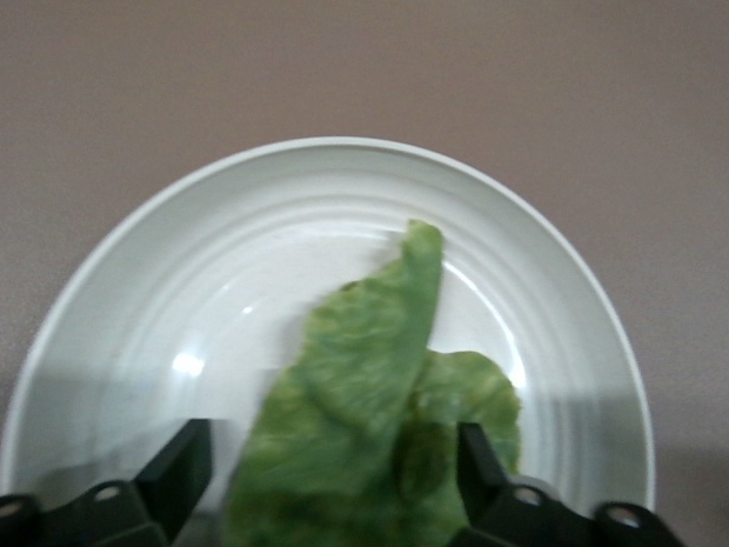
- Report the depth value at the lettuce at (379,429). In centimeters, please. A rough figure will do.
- About 14 cm
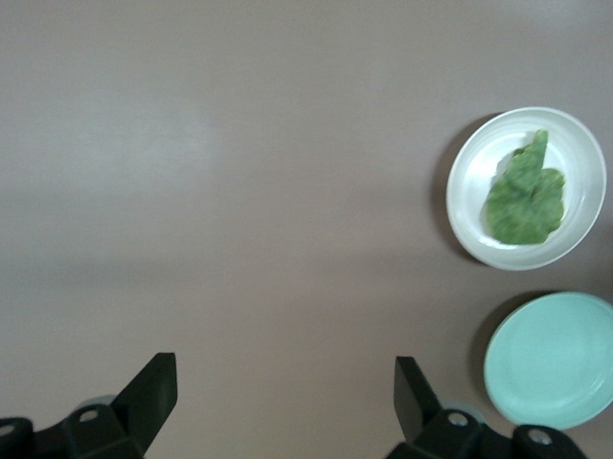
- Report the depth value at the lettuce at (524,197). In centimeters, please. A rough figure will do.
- About 46 cm
